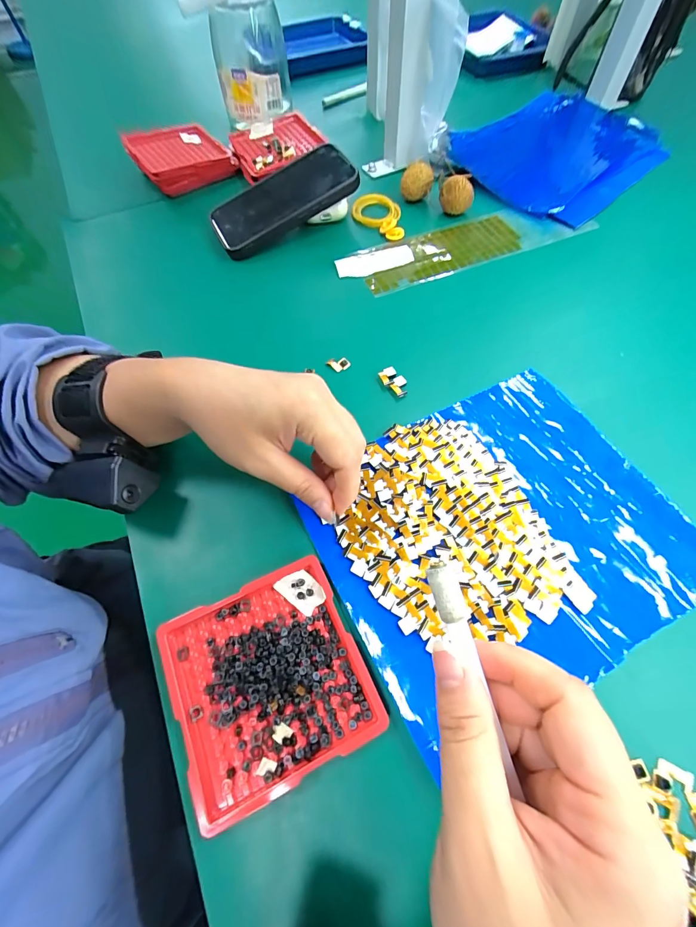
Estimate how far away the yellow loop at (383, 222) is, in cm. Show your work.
Endpoints: (353, 203), (405, 234)
Physical span ≈ 6.7 cm
Span in the image = √((405 - 353)² + (234 - 203)²) = 61 px
Focal length ≈ 360 px
Distance = focal length × physical span / span in the image = 360 × 6.7 / 61 = 39.5 cm
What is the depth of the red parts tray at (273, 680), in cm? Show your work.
Endpoints: (187, 781), (378, 692)
Physical span ≈ 11.8 cm
Span in the image = √((378 - 187)² + (781 - 692)²) = 211 px
Distance = focal length × physical span / span in the image = 360 × 11.8 / 211 = 20.1 cm
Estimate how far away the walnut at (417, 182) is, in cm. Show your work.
Endpoints: (417, 161), (417, 202)
Physical span ≈ 4.8 cm
Span in the image = 202 - 161 = 41 px
Distance = focal length × physical span / span in the image = 360 × 4.8 / 41 = 42.1 cm
